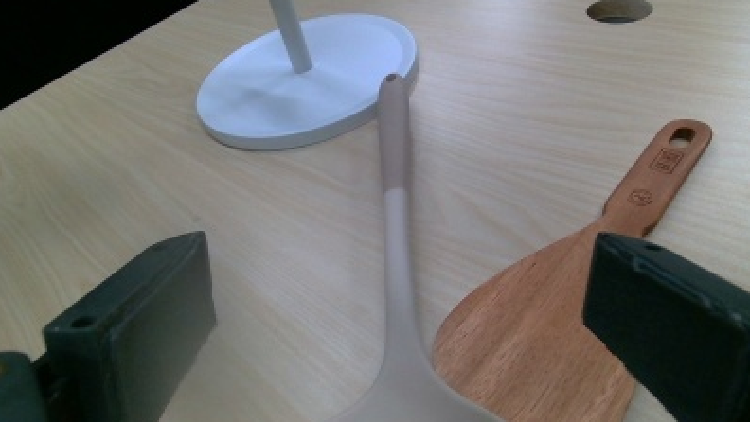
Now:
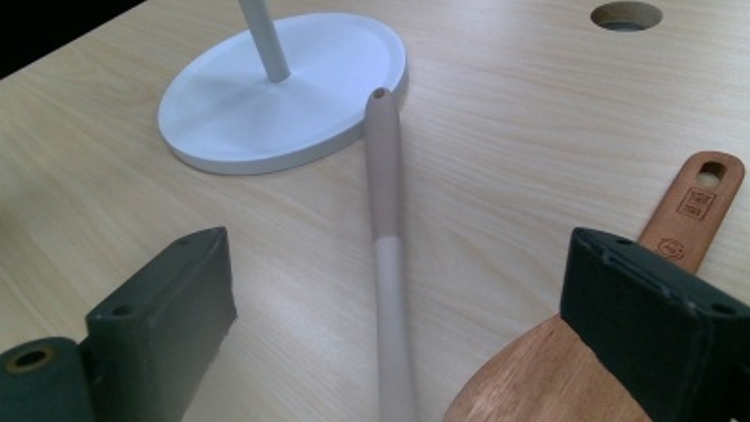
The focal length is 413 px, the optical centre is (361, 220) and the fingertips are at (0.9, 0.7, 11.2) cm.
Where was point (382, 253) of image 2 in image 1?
[390, 205]
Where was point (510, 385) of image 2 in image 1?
[496, 303]
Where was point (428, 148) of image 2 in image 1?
[434, 124]
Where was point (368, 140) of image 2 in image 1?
[380, 118]
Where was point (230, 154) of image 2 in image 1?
[259, 132]
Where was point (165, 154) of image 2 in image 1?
[203, 135]
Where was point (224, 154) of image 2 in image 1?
[254, 132]
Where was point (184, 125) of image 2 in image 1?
[219, 111]
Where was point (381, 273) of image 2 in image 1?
[389, 220]
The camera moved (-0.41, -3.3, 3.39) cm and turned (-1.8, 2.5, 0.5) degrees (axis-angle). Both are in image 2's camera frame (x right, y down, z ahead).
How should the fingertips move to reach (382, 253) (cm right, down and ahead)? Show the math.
Match in image 1: (390, 205)
Lens distortion: small
Corrected for the turn = (390, 205) rotated by (1.8, -2.5, -0.5) degrees = (372, 192)
Disparity in y = 192 - 253 = -61 px
Pixels from centre = 192 - 220 = -28 px
Depth = (focal length * move down - pixels from centre * move ahead) / disparity = (413 * (-3.3) - (-28) * 3.39) / (-61) = (-1362.9 - (-94.92)) / (-61) = -1267.98 / (-61) = 20.8 cm
Right of the camera = (x - centre x) * depth / focal length = (382 - 361) * 20.8 / 413 = 1.1 cm
Down from the camera = (y - centre y) * depth / focal length = (253 - 220) * 20.8 / 413 = 1.7 cm
Offset = (right, down, depth) - fingertips = (1.1, 1.7, 20.8) - (0.9, 0.7, 11.2) = (0.2, 1.0, 9.6) cm
Between the fingers? no
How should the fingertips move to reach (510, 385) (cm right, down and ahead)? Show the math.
Match in image 1: (496, 303)
Lens distortion: small
Corrected for the turn = (496, 303) rotated by (1.8, -2.5, -0.5) degrees = (476, 288)
Disparity in y = 288 - 385 = -97 px
Pixels from centre = 288 - 220 = 68 px
Depth = (focal length * move down - pixels from centre * move ahead) / disparity = (413 * (-3.3) - 68 * 3.39) / (-97) = (-1362.9 - 230.52) / (-97) = -1593.42 / (-97) = 16.4 cm
Right of the camera = (x - centre x) * depth / focal length = (510 - 361) * 16.4 / 413 = 5.9 cm
Down from the camera = (y - centre y) * depth / focal length = (385 - 220) * 16.4 / 413 = 6.6 cm
Offset = (right, down, depth) - fingertips = (5.9, 6.6, 16.4) - (0.9, 0.7, 11.2) = (5.0, 5.9, 5.2) cm
Between the fingers? no
